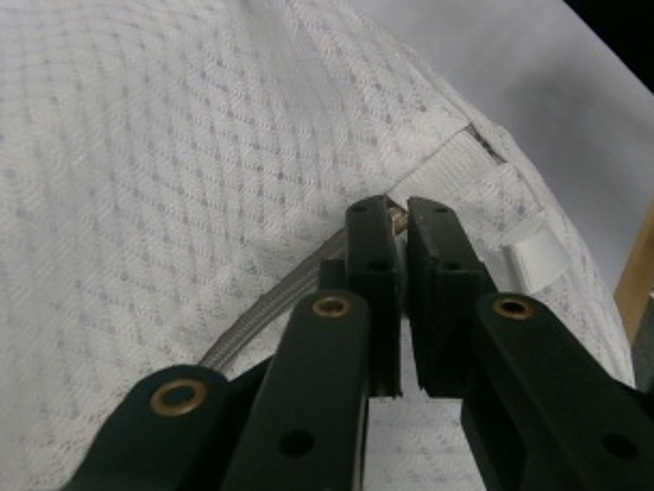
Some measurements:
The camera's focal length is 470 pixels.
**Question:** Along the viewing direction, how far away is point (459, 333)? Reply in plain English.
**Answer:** The camera is separated from point (459, 333) by 3.2 inches.

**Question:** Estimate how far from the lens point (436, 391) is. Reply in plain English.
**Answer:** The estimated depth of point (436, 391) from the camera is 3.4 inches.

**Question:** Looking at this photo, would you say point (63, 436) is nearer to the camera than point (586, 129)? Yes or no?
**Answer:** Yes.

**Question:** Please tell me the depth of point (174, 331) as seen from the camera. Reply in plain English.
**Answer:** Point (174, 331) lies at roughly 4.7 inches from the camera.

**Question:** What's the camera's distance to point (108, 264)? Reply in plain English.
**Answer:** The distance between the lens and point (108, 264) is 5.2 inches.

